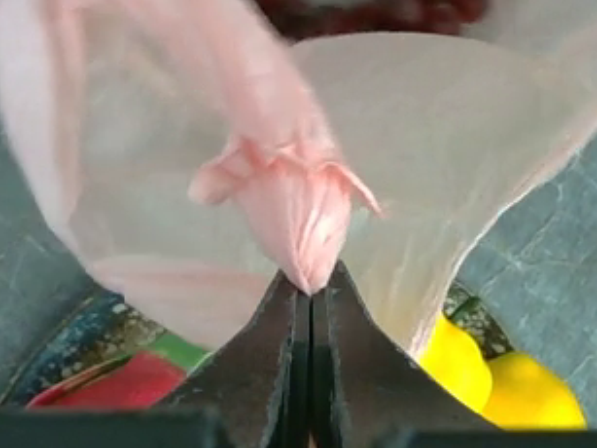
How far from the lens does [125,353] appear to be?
1.081 feet

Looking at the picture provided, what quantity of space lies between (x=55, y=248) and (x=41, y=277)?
0.014 meters

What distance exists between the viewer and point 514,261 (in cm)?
40.4

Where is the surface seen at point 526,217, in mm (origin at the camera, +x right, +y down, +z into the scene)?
(122, -4, 406)

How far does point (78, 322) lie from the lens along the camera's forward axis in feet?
1.037

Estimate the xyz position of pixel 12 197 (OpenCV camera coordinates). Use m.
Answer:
(-0.122, -0.011, 0.327)

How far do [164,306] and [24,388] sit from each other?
0.488ft

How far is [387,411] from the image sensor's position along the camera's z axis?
8.1 cm

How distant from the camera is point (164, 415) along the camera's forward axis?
3.5cm

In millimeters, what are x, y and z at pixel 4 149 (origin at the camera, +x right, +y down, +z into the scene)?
(-125, -32, 327)

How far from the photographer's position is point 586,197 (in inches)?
16.47

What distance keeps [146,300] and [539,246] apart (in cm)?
27.3

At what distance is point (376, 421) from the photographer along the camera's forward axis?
7.8cm

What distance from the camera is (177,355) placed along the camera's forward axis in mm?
303

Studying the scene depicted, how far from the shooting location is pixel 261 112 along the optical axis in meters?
0.151
